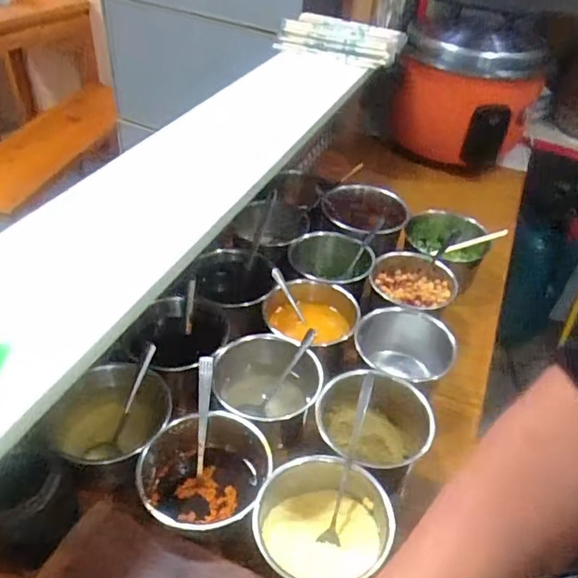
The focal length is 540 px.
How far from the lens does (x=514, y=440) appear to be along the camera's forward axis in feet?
1.13

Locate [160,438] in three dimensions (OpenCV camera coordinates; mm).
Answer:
(-137, 162, 585)

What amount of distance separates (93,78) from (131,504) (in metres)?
2.29

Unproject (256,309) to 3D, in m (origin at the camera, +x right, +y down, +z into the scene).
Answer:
(-0.043, 0.030, 0.752)

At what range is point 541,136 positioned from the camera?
135.2cm

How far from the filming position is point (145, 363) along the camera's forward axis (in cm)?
63.5

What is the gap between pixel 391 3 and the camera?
1.35 m

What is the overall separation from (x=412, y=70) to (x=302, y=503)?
85.4 centimetres

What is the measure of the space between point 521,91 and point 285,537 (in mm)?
1041

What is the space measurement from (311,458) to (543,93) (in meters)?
1.11

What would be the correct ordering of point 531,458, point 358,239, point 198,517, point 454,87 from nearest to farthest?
point 531,458 < point 198,517 < point 358,239 < point 454,87

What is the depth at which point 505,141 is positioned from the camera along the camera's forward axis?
50.32 inches

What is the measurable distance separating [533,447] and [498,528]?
5.7 cm

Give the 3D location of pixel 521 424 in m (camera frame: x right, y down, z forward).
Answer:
(0.152, 0.089, 0.343)

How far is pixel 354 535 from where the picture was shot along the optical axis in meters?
0.54

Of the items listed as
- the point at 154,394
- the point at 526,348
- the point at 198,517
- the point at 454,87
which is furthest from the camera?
the point at 526,348

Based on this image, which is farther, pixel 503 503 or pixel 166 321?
pixel 166 321

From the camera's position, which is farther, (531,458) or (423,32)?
(423,32)

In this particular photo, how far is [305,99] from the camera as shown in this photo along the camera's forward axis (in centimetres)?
106.1

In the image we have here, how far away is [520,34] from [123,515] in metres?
1.15

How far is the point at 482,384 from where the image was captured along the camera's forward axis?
76.3cm

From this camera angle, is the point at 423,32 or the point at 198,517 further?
the point at 423,32

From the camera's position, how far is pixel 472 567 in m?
0.33
